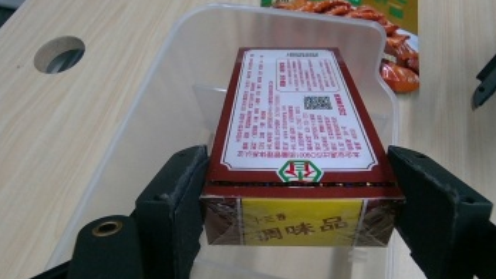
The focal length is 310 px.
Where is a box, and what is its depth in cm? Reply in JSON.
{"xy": [302, 190], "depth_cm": 8.5}
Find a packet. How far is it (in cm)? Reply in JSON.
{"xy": [380, 0], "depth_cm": 31.7}
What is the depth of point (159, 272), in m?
0.072
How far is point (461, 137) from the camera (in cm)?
24.7
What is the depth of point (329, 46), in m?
0.194
